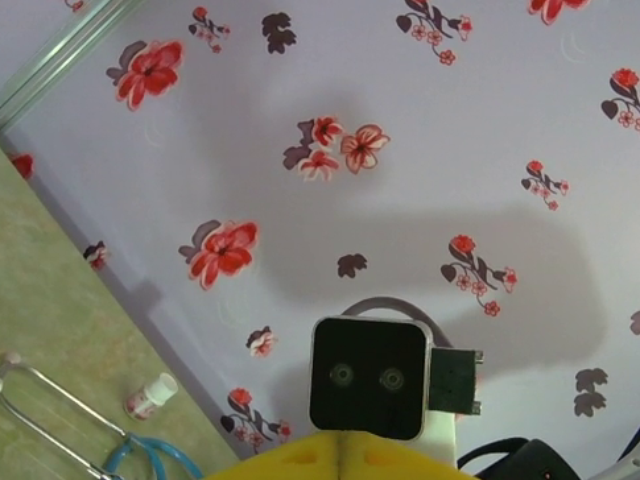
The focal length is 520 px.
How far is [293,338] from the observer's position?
2.358 ft

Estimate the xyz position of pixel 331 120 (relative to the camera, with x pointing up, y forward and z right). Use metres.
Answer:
(0.163, 0.718, 0.017)

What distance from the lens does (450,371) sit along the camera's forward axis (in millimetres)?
178

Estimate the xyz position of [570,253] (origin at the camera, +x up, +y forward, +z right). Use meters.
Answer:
(-0.018, 0.666, 0.328)

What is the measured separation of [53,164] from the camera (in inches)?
30.44

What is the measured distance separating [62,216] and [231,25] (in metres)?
0.369

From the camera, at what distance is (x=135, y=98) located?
0.756m

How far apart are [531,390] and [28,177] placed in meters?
0.777

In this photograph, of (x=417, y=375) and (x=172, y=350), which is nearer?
(x=417, y=375)

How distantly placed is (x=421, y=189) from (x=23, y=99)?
58.0 centimetres

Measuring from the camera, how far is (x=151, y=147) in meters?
0.752

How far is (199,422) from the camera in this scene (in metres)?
0.633

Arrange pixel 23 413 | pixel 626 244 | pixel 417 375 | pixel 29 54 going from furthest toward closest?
1. pixel 29 54
2. pixel 626 244
3. pixel 23 413
4. pixel 417 375

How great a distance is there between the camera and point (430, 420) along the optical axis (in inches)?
6.88

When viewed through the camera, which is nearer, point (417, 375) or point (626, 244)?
point (417, 375)

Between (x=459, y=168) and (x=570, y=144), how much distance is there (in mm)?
144

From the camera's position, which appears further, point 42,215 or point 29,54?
point 29,54

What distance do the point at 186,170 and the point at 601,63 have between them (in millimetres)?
571

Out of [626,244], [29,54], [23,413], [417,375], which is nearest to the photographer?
[417,375]

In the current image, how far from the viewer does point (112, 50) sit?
0.761 metres

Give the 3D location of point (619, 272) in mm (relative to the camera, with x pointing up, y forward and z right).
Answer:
(-42, 655, 388)

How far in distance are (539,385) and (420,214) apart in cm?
27.7

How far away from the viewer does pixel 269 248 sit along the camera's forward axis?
2.381 ft
